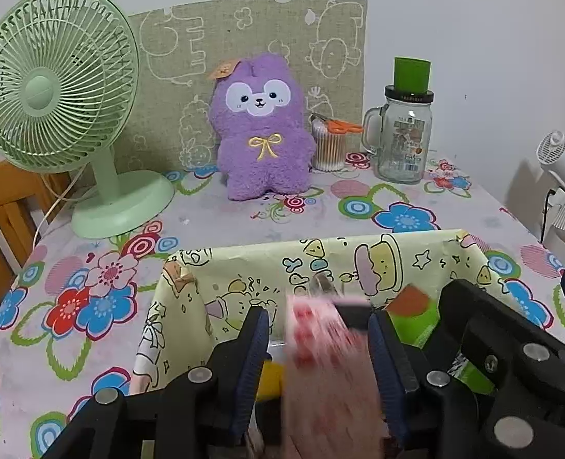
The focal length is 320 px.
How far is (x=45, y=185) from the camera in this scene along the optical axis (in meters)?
0.457

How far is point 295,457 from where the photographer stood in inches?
3.81

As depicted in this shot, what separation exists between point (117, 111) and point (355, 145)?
360 mm

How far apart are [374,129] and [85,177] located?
51.6 centimetres

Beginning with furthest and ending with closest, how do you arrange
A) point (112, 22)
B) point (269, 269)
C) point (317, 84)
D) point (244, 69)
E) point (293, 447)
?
1. point (317, 84)
2. point (244, 69)
3. point (112, 22)
4. point (269, 269)
5. point (293, 447)

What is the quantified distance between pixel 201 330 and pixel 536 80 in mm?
815

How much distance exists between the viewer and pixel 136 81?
11.42 inches

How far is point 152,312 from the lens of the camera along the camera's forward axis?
5.83 inches

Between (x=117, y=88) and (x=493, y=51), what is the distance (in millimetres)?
661

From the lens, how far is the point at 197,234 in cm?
37.6

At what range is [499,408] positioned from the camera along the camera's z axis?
0.043 metres

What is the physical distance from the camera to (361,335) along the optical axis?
5.08 inches

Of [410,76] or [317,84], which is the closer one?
[410,76]

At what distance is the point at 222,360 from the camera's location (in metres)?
0.088

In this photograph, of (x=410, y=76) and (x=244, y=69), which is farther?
(x=244, y=69)

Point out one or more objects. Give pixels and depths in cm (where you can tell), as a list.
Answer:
- green desk fan (59, 80)
- pale yellow cartoon-print fabric basket (230, 266): 18.8 cm
- cotton-swab cup (330, 147): 47.1 cm
- green lid (412, 76): 36.9 cm
- purple plush toy (263, 132): 40.3 cm

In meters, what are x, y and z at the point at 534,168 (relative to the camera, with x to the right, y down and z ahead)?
(0.659, -0.169, 0.635)

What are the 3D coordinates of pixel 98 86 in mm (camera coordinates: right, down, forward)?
(-191, -145, 262)
